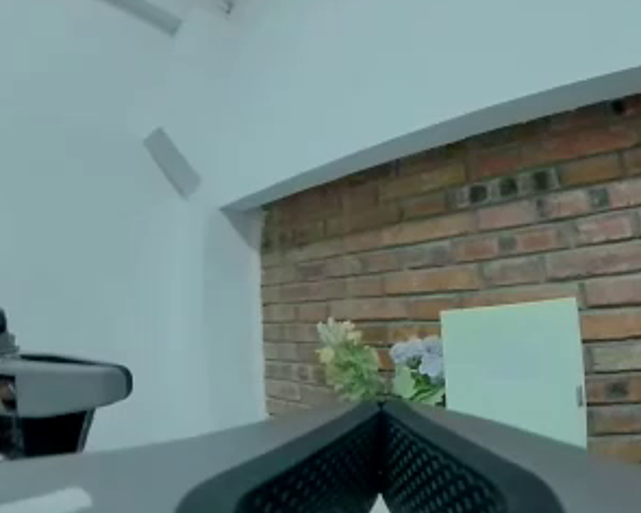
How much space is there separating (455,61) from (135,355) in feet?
3.361

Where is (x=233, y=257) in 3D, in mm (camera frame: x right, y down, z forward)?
(-270, 4, 1028)

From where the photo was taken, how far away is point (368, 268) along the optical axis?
0.795 metres

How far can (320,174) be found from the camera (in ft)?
2.581

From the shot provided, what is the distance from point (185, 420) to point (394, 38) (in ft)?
3.669

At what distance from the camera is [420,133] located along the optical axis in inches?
22.99

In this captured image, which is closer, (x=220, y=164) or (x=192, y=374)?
(x=192, y=374)

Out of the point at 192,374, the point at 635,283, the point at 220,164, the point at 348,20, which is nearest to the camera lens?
the point at 635,283

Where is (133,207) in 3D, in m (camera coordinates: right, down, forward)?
(-0.537, -0.133, 0.903)

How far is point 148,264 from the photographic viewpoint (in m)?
0.913

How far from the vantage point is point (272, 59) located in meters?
0.922

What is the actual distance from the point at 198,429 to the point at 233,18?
147.8 cm

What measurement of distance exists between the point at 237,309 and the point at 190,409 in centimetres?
32.2

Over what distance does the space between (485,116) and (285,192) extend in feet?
1.833

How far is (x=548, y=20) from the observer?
399 mm

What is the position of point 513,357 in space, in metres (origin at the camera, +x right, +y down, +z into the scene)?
(0.316, 0.174, 0.476)

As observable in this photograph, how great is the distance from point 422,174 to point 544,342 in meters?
0.443

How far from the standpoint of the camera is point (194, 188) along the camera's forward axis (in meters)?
1.016

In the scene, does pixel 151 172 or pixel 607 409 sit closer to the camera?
pixel 607 409

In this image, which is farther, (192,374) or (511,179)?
(192,374)

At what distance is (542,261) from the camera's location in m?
0.522

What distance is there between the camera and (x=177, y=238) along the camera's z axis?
97.9 cm

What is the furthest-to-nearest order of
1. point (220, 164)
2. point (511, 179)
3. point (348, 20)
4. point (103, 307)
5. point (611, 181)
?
1. point (220, 164)
2. point (103, 307)
3. point (348, 20)
4. point (511, 179)
5. point (611, 181)
